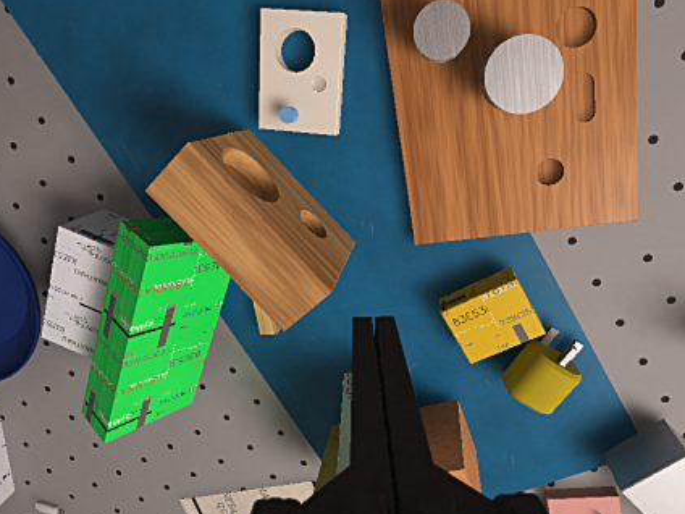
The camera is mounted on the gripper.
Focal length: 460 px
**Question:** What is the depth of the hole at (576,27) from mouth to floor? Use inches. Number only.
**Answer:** 0.2

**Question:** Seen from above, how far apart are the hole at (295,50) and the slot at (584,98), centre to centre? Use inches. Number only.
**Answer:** 7.8

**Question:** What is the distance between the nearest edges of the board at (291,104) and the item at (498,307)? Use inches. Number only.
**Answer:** 6.1

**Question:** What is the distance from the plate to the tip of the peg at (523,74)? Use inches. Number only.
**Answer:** 1.3

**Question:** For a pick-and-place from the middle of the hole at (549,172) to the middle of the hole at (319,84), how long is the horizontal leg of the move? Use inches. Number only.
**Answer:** 6.8

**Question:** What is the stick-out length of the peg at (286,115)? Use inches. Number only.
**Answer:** 0.4

